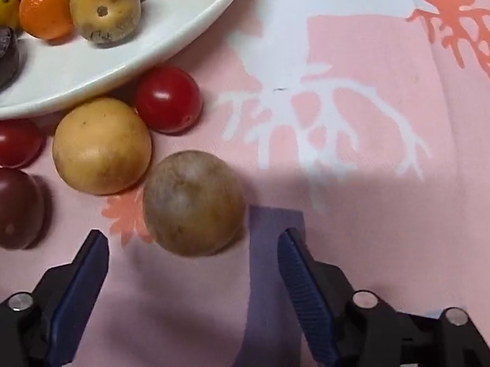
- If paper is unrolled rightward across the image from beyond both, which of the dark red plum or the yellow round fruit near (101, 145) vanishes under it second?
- the yellow round fruit
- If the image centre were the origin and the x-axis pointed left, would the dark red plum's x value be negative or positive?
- positive
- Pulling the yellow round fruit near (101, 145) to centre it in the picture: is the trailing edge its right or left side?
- left
